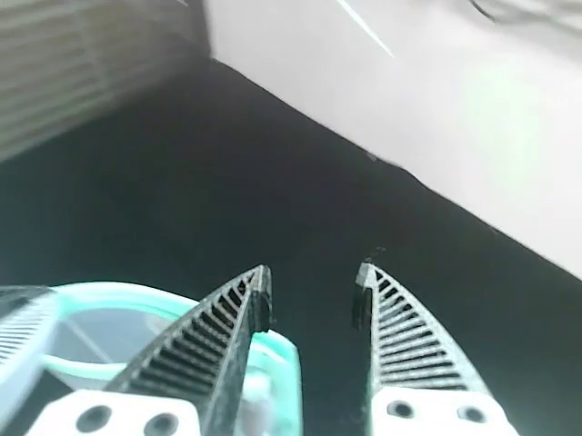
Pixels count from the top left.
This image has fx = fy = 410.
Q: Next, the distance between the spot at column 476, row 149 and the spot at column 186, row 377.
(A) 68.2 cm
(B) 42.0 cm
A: (B) 42.0 cm
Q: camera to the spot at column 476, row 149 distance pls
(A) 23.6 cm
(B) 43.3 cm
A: (B) 43.3 cm
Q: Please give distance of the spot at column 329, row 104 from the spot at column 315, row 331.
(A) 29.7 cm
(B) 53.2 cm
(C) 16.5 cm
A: (A) 29.7 cm
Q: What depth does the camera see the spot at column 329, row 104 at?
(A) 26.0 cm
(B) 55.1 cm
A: (B) 55.1 cm
